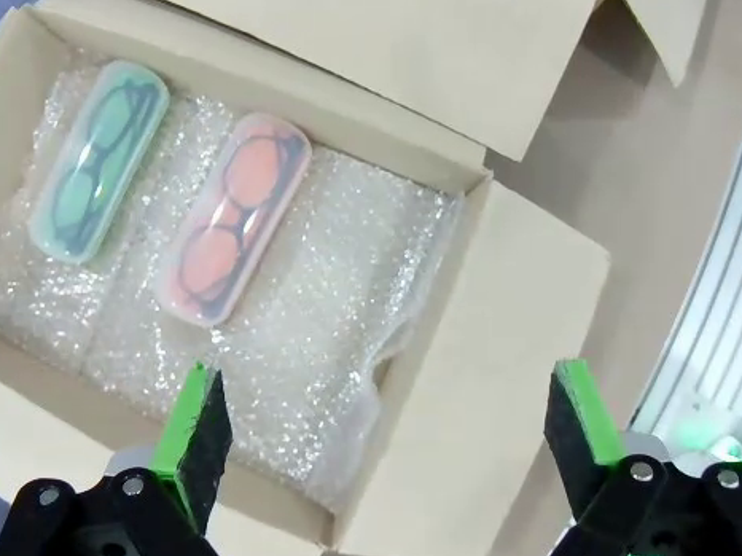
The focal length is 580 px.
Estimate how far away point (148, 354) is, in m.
0.42
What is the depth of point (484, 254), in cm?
33.9
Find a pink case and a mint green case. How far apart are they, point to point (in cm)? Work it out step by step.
Pink case: at (246, 195), depth: about 43.0 cm
Mint green case: at (121, 113), depth: about 42.9 cm
Gap across the image: about 12.4 cm
Depth gap = 43.0 - 42.9 = 0.1 cm
Total distance = sqrt(gap across the image^2 + depth gap^2) = sqrt(12.4^2 + 0.1^2) = 12.4 cm
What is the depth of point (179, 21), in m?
0.39
